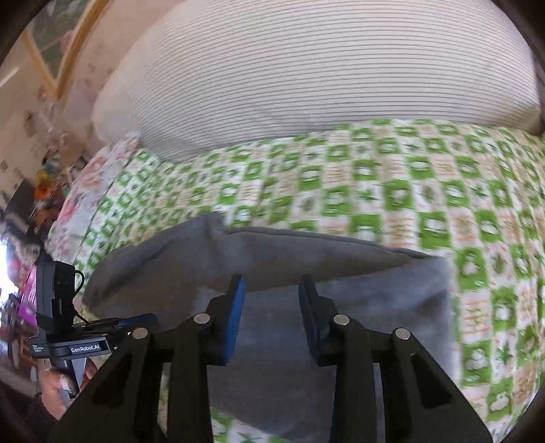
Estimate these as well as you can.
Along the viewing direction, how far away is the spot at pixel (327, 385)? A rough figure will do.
0.12 m.
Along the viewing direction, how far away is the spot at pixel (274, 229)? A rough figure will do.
0.26 m.
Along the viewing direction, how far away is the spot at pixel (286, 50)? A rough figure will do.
0.30 m.
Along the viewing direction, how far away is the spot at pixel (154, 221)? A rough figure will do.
0.42 m.
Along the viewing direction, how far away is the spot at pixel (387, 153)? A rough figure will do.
0.25 m.
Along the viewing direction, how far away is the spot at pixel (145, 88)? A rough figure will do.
0.42 m.
